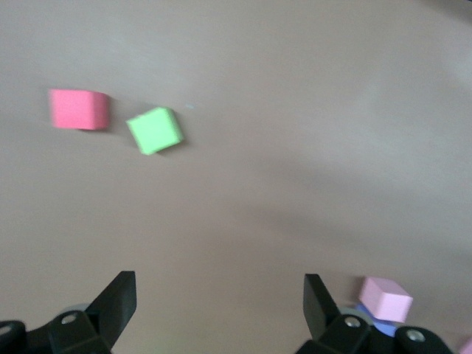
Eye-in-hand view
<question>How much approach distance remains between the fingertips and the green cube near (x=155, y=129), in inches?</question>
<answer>12.7in</answer>
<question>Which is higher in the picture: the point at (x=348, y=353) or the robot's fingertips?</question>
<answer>The robot's fingertips</answer>
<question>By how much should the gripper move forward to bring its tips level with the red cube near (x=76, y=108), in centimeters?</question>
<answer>30.7cm</answer>
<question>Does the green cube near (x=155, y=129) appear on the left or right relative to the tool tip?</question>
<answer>Left</answer>
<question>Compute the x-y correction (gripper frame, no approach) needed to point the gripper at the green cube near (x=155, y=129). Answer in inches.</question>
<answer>Left: 5.1in and up: 4.7in</answer>
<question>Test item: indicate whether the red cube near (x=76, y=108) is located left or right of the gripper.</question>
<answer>Left</answer>
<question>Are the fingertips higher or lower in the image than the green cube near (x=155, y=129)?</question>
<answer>Lower</answer>
